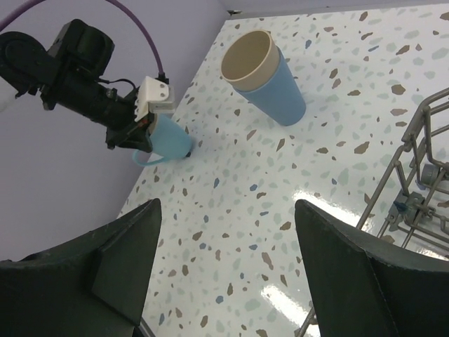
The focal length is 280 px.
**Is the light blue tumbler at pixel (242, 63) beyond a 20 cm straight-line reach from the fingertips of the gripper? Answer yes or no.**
Yes

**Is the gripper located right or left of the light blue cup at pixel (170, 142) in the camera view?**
Right

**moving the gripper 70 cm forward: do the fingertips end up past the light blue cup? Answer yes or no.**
Yes

